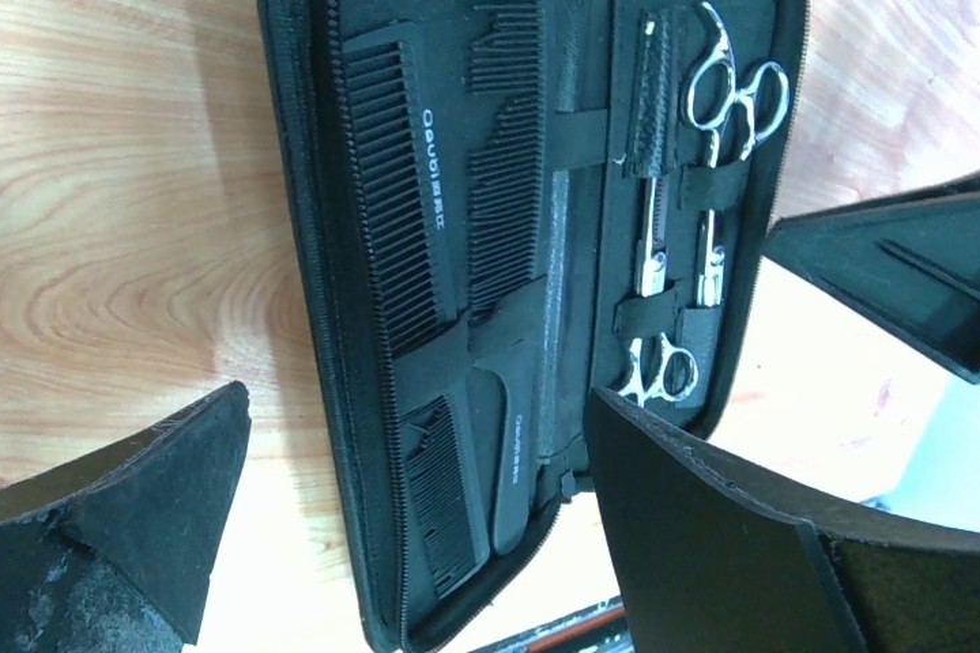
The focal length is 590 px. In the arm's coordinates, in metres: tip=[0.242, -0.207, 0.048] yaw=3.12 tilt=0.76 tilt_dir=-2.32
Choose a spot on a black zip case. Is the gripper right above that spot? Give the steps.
Black zip case: pixel (485, 125)
Spot straight below the gripper: (393, 383)
Gap right in the image ≈ 0.034 m
Gap up in the image ≈ 0.066 m
Image right, in the arm's axes = (cos(yaw), sin(yaw)) = (cos(3.12), sin(3.12)) = (-1.000, 0.022)
Image up, in the arm's axes = (-sin(yaw), cos(yaw)) = (-0.022, -1.000)
Move = gap right · image right + gap up · image up = 0.034 · (-1.000, 0.022) + 0.066 · (-0.022, -1.000) = (-0.035, -0.065) m
Goal = tip + move = (0.242, -0.207) + (-0.035, -0.065) = (0.207, -0.272) m
Distance to move = √((-0.035)² + (-0.065)²) = 0.074 m
Lined up (within 0.02 m)? 0.074 ≥ 0.02, so no
